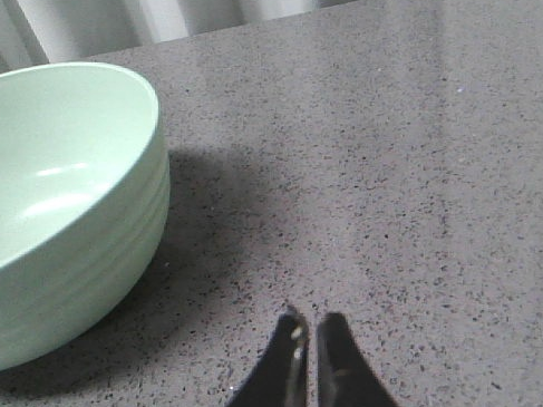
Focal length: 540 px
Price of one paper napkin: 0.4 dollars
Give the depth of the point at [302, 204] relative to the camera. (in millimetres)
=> 345 mm
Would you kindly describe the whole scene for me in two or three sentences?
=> A pale mint-green bowl sits on a grey speckled surface, partly cut off by the left edge of the photo. Most of the surface is empty, and a pale backdrop is visible at the top left. Dark tips, probably the gripper's, poke in at the bottom edge.
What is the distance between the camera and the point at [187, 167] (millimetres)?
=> 405 mm
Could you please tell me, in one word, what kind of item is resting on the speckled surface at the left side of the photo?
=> Bowl
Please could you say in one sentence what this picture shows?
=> The picture shows a light green bowl on a mostly bare, speckled grey surface, with dark gripper tips at the bottom.
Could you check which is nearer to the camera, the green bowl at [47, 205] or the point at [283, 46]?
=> the green bowl at [47, 205]
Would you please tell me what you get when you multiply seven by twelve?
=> Seven multiplied by twelve is eighty-four.
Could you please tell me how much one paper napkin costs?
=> 0.4 dollars
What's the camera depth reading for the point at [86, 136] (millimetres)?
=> 364 mm
